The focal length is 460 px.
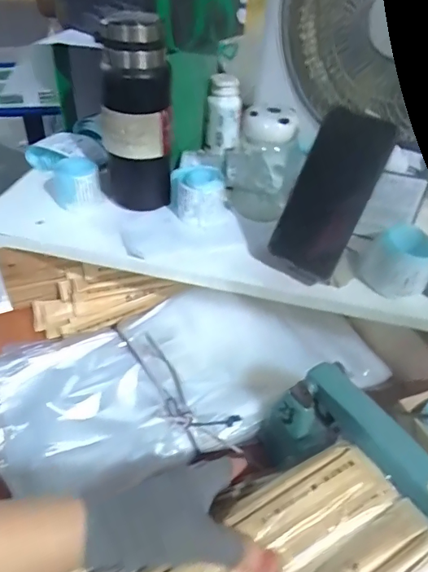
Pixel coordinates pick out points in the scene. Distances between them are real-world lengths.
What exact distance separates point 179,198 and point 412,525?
0.405m

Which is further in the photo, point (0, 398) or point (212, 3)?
point (212, 3)

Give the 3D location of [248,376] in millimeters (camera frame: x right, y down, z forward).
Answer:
(38, 100, 506)

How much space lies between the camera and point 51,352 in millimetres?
517

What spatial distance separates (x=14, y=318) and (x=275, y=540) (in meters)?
0.430

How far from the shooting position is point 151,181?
0.591 meters

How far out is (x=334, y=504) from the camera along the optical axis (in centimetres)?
34.4

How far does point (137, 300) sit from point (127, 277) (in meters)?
0.035

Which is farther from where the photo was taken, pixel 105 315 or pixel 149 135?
pixel 105 315

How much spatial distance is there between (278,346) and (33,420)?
277 millimetres

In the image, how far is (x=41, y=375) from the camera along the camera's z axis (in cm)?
49.4

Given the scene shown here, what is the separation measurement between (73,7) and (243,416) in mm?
564

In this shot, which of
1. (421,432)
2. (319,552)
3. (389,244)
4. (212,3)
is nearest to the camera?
(319,552)

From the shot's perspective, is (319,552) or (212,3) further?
(212,3)

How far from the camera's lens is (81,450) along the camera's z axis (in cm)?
44.3

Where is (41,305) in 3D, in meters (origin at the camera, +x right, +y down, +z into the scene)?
(-0.223, 0.025, 0.595)

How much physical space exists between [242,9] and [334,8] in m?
0.117

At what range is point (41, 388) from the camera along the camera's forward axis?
1.597ft

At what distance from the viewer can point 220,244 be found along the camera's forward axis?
543mm

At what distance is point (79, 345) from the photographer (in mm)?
523

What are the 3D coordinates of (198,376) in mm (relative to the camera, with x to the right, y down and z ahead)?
(-18, 100, 507)

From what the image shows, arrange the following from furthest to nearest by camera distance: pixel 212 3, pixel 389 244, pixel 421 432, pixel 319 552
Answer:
1. pixel 212 3
2. pixel 389 244
3. pixel 421 432
4. pixel 319 552

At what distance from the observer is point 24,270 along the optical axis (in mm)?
584
